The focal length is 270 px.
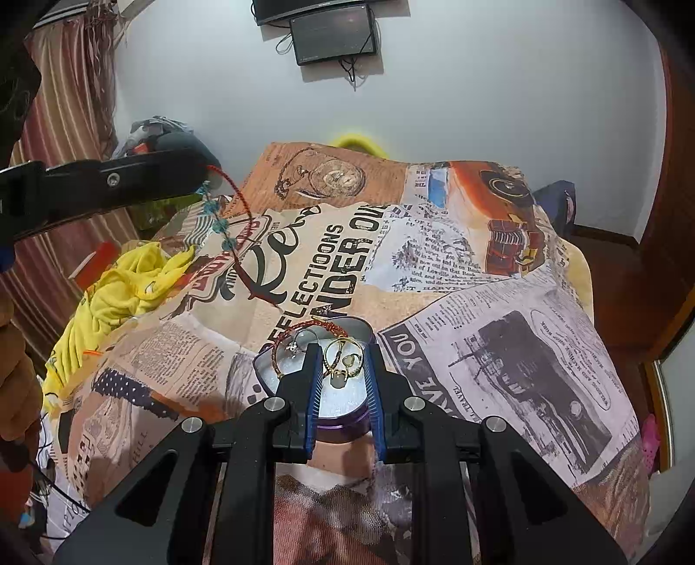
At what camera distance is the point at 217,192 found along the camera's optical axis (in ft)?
5.494

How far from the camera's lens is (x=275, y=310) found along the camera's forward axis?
0.958 ft

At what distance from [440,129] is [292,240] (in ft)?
3.882

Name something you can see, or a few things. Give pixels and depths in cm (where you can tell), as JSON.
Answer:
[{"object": "purple tin", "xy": [339, 420], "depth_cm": 15.2}, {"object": "bed", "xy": [500, 348], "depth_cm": 20.3}, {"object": "gold ring", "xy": [343, 354]}]

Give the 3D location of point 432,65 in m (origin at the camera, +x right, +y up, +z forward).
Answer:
(0.444, 1.048, 0.886)

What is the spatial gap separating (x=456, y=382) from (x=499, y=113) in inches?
54.89

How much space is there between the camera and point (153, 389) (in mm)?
186

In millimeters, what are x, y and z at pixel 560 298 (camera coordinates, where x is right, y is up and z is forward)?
(268, -14, 243)

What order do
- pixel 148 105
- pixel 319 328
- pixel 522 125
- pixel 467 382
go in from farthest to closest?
pixel 148 105 → pixel 522 125 → pixel 319 328 → pixel 467 382

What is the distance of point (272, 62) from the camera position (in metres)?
1.016

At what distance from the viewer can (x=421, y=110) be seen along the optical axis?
1.069 metres

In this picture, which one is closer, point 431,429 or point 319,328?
point 431,429

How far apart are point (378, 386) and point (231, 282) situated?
0.893ft

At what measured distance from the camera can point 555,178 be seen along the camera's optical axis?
1.049m

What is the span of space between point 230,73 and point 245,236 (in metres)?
1.368

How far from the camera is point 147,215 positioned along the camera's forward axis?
4.316 feet

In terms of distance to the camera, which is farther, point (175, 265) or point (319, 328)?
point (175, 265)

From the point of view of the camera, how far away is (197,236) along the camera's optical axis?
905 millimetres
